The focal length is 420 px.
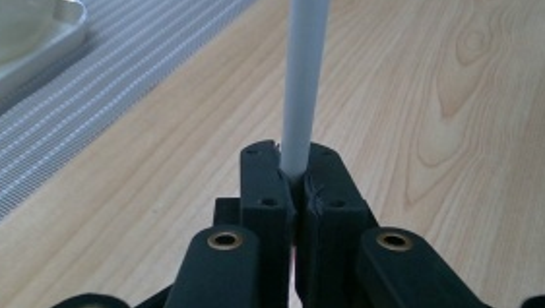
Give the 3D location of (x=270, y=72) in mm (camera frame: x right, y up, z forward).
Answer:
(-1, 52, 277)

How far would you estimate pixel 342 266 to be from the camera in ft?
0.272

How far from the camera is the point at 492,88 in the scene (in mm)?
263

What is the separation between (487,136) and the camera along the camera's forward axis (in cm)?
23.4

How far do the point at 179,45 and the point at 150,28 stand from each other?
3.5cm

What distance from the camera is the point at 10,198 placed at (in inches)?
8.17

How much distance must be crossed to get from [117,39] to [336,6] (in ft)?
0.547

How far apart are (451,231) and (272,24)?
199 millimetres

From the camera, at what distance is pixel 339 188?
8.9 centimetres

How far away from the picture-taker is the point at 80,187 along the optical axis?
213 millimetres

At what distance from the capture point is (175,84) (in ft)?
0.885

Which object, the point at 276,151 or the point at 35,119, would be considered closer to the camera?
the point at 276,151

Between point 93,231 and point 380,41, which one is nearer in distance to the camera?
point 93,231

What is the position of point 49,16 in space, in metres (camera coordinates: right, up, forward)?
(-0.154, 0.095, 0.292)

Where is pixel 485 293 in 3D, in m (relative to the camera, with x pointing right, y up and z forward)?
(0.088, -0.058, 0.172)

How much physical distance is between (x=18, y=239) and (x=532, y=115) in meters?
0.280

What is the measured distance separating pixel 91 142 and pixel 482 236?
20.6 cm

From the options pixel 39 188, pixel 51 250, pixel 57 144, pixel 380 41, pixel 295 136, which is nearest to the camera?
pixel 295 136

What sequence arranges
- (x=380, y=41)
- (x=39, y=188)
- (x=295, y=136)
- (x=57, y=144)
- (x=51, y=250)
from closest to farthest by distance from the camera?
(x=295, y=136) < (x=51, y=250) < (x=39, y=188) < (x=57, y=144) < (x=380, y=41)

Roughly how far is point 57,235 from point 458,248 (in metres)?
0.184

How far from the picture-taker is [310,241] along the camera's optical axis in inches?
3.30

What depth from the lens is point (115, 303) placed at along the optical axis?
0.061m

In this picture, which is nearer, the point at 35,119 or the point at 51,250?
the point at 51,250
